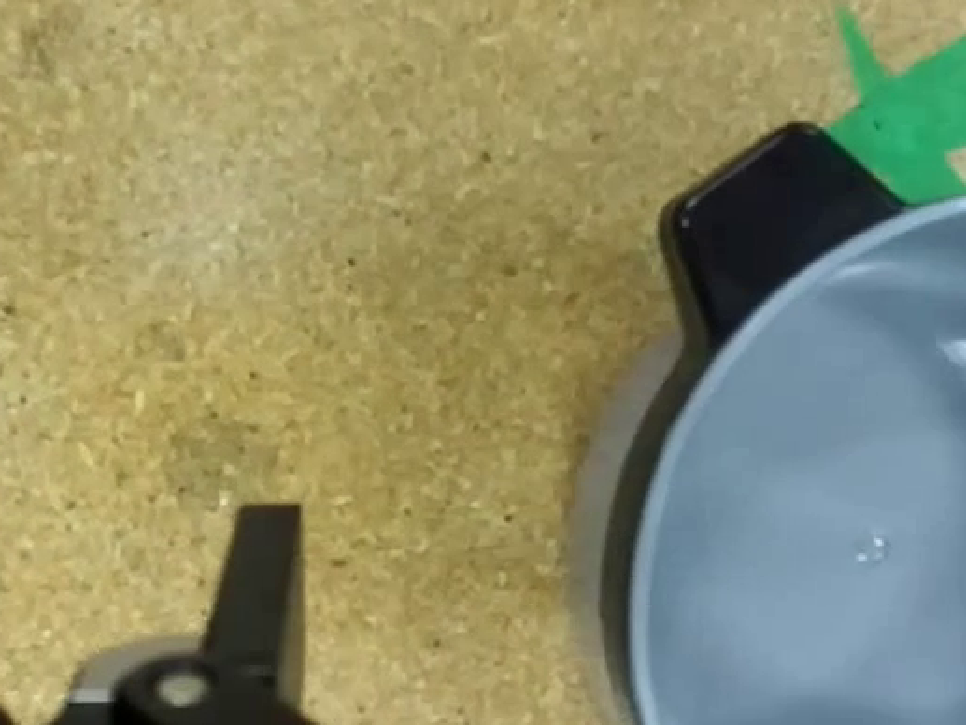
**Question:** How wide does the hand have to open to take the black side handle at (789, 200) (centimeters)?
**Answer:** 2.3

